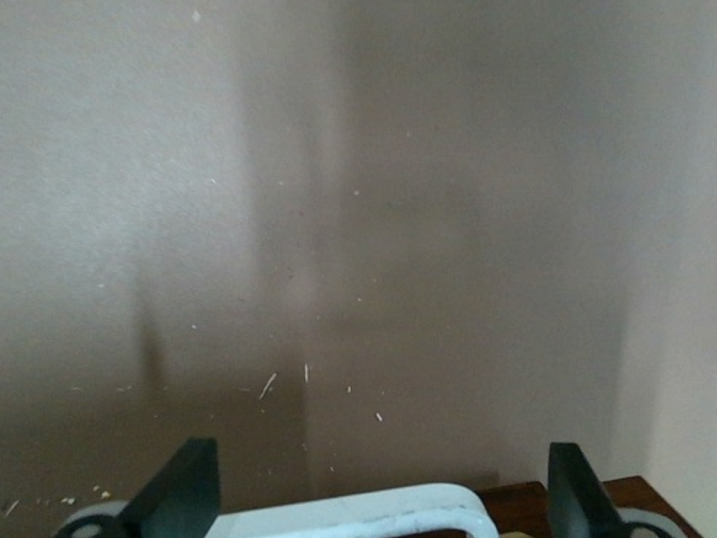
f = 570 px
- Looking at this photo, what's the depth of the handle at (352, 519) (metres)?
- 0.164 metres
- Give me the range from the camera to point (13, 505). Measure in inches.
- 12.0 inches
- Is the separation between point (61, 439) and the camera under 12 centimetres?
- Nope
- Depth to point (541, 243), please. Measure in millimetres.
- 303 millimetres
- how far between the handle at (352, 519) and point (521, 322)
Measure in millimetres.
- 184 millimetres
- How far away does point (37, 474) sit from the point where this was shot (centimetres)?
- 30.1 centimetres
